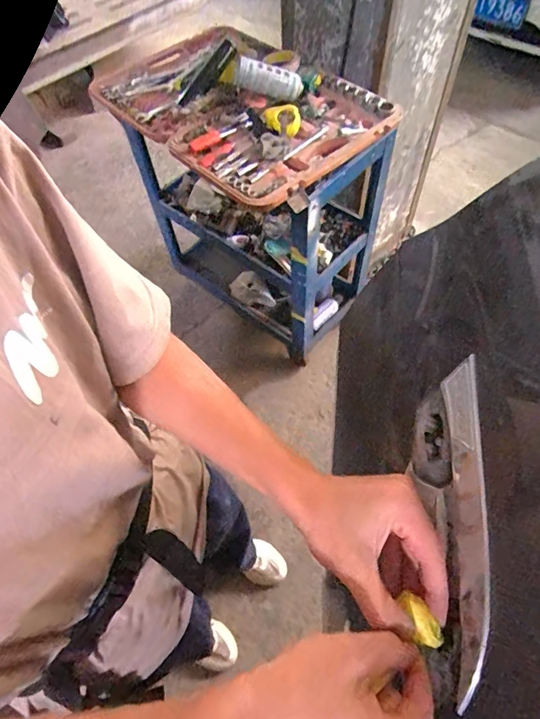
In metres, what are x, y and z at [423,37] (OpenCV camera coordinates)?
(0.402, -0.844, 1.131)

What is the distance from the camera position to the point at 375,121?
1028 mm

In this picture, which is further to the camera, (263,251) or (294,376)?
(294,376)

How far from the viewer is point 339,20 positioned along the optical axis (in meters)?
1.14

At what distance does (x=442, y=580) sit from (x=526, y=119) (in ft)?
8.52

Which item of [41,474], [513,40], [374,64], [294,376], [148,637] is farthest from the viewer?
[513,40]

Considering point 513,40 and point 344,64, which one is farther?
point 513,40

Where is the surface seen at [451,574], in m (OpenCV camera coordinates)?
(0.125, 0.148, 0.296)

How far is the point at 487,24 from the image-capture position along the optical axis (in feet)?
7.18

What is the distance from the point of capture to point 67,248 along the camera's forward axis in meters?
0.29

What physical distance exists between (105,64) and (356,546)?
108.05 inches

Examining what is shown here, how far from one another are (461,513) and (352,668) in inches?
4.92

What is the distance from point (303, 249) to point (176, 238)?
743 millimetres

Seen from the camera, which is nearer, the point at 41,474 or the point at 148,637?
the point at 41,474

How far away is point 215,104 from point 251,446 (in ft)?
3.35

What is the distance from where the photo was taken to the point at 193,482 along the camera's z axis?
0.57m

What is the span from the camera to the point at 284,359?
1.67m

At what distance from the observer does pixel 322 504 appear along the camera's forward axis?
1.043ft

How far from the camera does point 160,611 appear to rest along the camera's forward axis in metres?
0.48

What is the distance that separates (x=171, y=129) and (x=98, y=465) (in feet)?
3.11

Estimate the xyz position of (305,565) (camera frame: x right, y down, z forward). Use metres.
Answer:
(0.105, 0.610, 1.273)

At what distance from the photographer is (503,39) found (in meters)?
2.08

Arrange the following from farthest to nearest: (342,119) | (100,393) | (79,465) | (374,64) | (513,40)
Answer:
(513,40)
(374,64)
(342,119)
(100,393)
(79,465)
